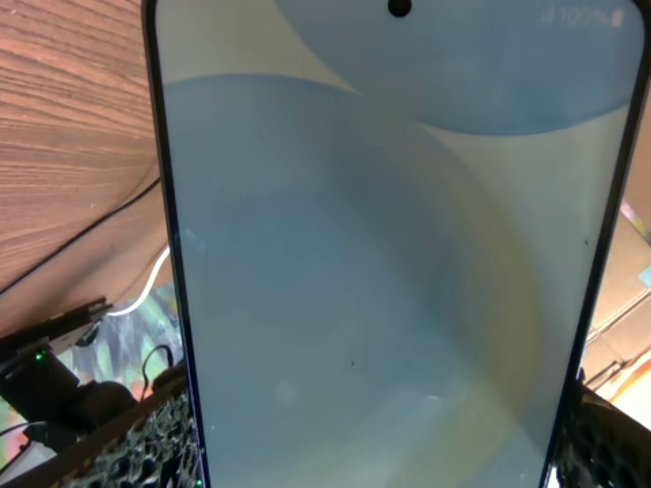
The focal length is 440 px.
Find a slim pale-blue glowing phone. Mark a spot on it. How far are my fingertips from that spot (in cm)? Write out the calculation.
Where the fingertips would meet: at (381, 400), depth ≈ 9.5 cm
Slim pale-blue glowing phone: at (384, 271), depth ≈ 7.7 cm
Ahead = object depth − fingertip depth = 7.7 − 9.5 = -1.8 cm
Right of the fingertips ≈ 0.1 cm
Down from the fingertips ≈ -2.9 cm
Straight-line distance = √(ahead² + right² + down²) = √((-1.8)² + 0.1² + (-2.9)²) = 3.4 cm
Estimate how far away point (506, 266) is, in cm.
7.5
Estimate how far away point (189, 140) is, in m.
0.071
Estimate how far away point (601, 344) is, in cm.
102.1
